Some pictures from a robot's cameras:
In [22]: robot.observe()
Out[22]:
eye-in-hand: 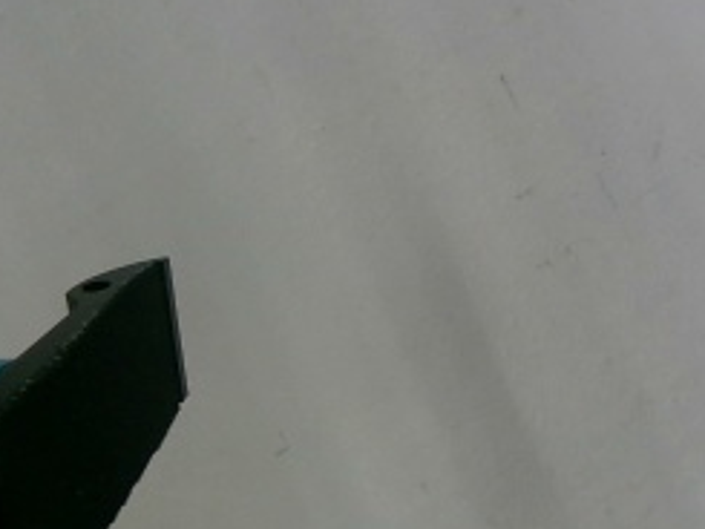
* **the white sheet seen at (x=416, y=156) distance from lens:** 23.6 cm
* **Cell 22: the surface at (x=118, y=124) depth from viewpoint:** 24.8 cm
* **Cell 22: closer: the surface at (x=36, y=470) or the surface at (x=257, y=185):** The surface at (x=36, y=470)
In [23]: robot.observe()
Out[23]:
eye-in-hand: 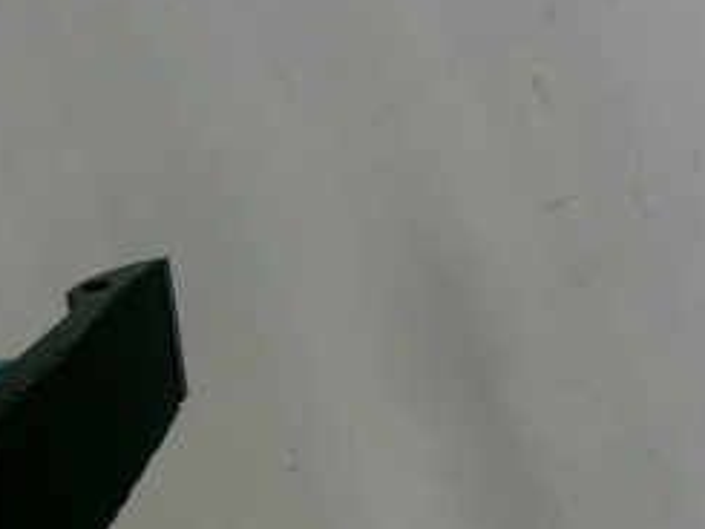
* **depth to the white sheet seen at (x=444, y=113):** 22.3 cm
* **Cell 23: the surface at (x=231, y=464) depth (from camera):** 22.5 cm
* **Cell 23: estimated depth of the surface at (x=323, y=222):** 22.6 cm
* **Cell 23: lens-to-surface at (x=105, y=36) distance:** 23.8 cm
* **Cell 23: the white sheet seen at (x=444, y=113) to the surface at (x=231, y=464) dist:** 14.6 cm
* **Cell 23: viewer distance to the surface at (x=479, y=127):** 22.2 cm
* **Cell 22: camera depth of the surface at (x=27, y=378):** 6.9 cm
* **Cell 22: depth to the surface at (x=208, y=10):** 24.6 cm
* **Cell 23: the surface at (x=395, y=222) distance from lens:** 22.3 cm
